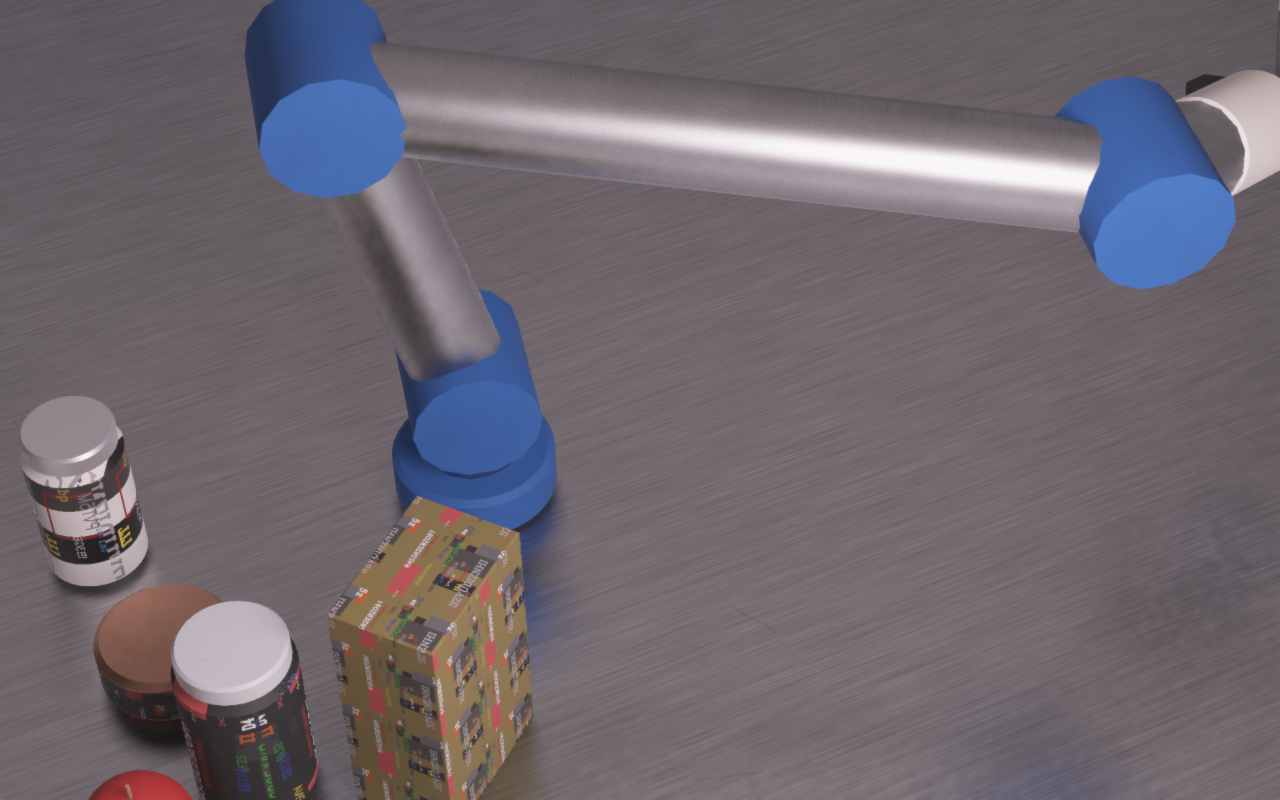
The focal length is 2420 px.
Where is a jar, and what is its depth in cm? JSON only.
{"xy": [82, 490], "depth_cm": 146.6}
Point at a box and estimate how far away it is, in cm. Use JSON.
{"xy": [433, 657], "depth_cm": 127.9}
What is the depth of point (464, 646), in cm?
131.4
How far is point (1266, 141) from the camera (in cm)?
139.1
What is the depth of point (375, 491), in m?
1.587
